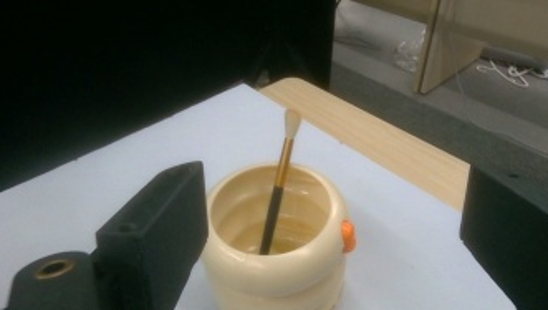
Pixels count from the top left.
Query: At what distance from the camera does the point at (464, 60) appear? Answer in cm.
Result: 188.8 centimetres
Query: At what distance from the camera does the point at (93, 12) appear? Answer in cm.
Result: 77.7 centimetres
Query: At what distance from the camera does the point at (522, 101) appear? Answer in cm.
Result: 168.4 centimetres
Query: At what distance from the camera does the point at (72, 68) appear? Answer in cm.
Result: 79.8 centimetres
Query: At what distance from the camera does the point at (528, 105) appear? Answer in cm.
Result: 165.8 centimetres
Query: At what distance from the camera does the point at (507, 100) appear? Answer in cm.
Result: 169.8 centimetres
